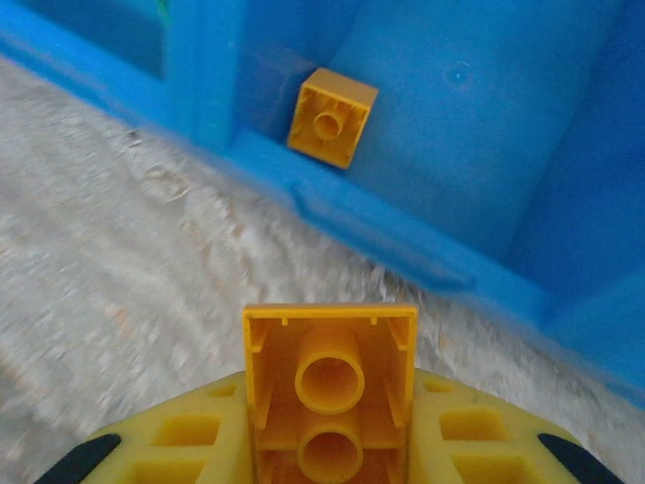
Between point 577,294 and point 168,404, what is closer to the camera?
point 168,404

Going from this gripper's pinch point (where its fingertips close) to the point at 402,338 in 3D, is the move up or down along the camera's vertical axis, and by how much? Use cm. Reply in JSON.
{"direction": "up", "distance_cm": 1.7}

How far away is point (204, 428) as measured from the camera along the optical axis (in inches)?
2.75

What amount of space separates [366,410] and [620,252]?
0.104 metres

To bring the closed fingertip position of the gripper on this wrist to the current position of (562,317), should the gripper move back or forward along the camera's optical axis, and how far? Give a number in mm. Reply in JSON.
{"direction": "forward", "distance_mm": 43}

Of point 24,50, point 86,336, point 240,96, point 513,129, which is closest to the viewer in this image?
point 240,96

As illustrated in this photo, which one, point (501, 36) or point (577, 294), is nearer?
point (577, 294)

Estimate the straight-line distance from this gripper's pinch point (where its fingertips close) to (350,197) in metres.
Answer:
0.071

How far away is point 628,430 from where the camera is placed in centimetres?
18.8

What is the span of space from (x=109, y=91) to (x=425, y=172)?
5.71 inches

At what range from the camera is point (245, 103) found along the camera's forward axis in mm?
136

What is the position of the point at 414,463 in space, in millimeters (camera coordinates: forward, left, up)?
(74, -17, -42)

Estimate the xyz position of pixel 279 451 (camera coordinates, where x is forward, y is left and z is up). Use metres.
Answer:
(0.081, 0.009, -0.043)

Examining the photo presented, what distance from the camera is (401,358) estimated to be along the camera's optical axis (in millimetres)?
78

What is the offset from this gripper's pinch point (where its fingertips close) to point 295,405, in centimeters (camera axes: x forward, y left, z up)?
(-0.8, 0.7, 0.0)

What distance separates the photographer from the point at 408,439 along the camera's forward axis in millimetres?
80

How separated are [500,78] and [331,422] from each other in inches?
8.10

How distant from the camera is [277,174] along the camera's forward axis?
14.3 cm

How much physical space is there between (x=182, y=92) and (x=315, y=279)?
0.334 feet

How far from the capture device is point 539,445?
6.0 cm

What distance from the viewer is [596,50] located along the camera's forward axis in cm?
21.5

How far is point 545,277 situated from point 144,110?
17.1 centimetres

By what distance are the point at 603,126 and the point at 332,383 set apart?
17.6 centimetres

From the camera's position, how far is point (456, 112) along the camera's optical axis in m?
0.207

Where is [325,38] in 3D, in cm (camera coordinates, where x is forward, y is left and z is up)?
(17.9, -0.1, 9.3)

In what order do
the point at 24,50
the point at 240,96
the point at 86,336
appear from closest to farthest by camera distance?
the point at 240,96 → the point at 24,50 → the point at 86,336

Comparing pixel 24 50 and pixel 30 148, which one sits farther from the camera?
pixel 30 148
